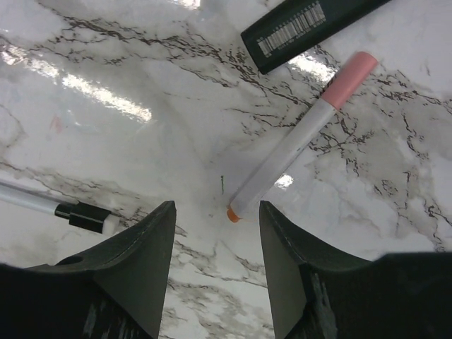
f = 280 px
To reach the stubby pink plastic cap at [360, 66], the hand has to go right.
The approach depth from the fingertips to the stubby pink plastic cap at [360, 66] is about 52 millimetres.
